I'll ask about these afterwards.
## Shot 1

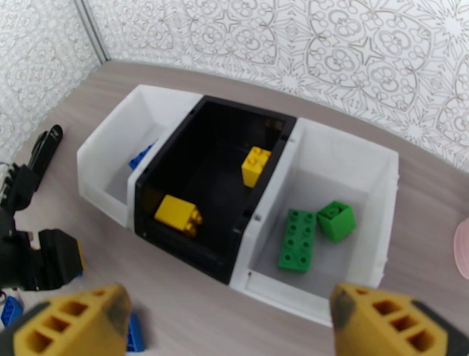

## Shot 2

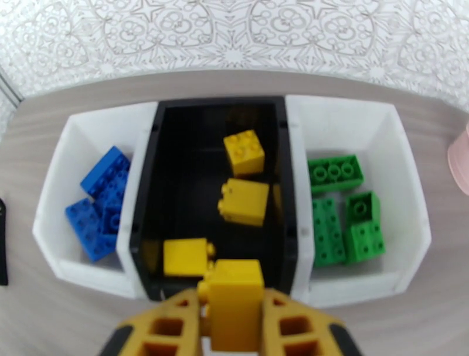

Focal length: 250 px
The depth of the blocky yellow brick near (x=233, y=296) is 7.7 cm.
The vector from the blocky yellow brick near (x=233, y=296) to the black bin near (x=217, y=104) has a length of 17.5 cm.
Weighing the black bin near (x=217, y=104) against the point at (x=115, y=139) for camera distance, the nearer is the black bin near (x=217, y=104).
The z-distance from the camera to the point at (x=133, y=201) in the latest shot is 18.0 cm.
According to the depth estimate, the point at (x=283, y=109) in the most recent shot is 20.4 cm from the camera.
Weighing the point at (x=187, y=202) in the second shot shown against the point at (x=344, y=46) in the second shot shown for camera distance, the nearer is the point at (x=187, y=202) in the second shot shown.
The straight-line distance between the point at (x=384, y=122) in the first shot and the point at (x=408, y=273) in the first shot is 25.7 cm.
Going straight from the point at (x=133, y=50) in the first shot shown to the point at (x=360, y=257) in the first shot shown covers 68.7 cm.
